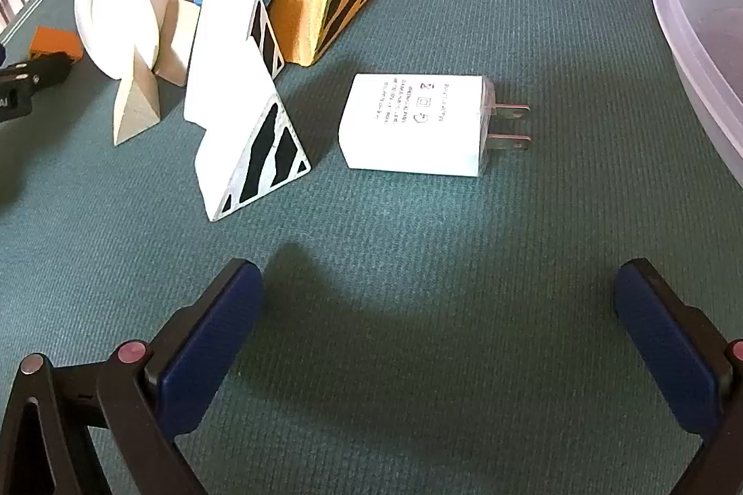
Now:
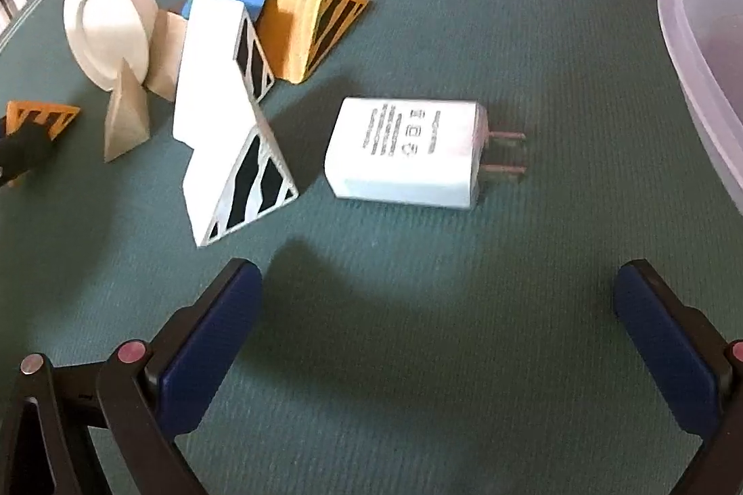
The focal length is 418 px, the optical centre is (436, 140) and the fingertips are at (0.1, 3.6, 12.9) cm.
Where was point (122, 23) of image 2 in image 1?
[133, 10]
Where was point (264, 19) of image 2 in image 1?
[275, 5]
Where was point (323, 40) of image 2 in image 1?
[332, 25]
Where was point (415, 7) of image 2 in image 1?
out of view
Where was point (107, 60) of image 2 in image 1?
[118, 47]
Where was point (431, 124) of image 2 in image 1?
[440, 95]
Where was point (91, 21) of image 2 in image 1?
[102, 8]
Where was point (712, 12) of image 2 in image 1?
[705, 3]
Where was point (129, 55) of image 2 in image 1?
[140, 42]
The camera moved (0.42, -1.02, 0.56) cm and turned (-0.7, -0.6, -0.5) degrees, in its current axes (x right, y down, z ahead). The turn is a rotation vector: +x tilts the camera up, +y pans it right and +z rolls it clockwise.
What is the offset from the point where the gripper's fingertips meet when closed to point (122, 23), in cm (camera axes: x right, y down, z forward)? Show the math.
In image 1: (133, 10)
Lens distortion: too large to triangulate
Depth: about 14.2 cm
Right of the camera: about -14.0 cm
Down from the camera: about -5.2 cm
Offset = (right, down, depth) - fingertips = (-14.0, -5.2, 14.2) - (0.1, 3.6, 12.9) = (-14.1, -8.8, 1.3) cm
Would the fingertips close on that exact spot? no
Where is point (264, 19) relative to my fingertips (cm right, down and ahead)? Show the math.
In image 1: (275, 5)
Lens distortion: too large to triangulate
Depth: about 16.0 cm
Right of the camera: about -7.2 cm
Down from the camera: about -5.1 cm
Offset = (right, down, depth) - fingertips = (-7.2, -5.1, 16.0) - (0.1, 3.6, 12.9) = (-7.3, -8.7, 3.1) cm
Would the fingertips close on that exact spot? no
